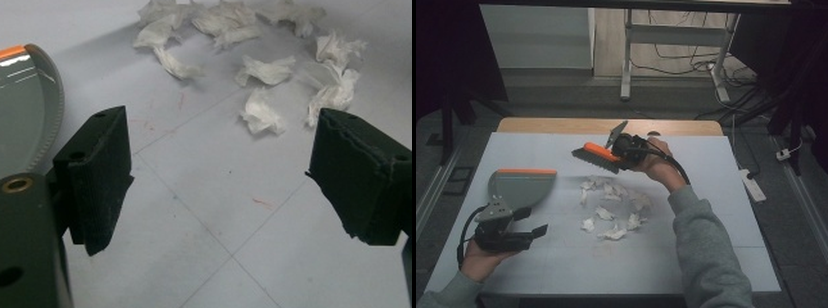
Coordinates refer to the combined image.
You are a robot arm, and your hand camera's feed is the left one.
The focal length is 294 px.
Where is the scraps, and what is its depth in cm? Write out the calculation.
Pixel: (269, 68)
Endpoints: (239, 70), (292, 70)
Size in pixels = 292 − 239 = 53 px
True size ≈ 5.0 cm
Depth = focal length × true size ÷ size in pixels = 294 × 5.0 ÷ 53 = 27.7 cm
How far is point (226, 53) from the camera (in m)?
0.28
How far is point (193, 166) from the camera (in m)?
0.20
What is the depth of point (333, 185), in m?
0.10
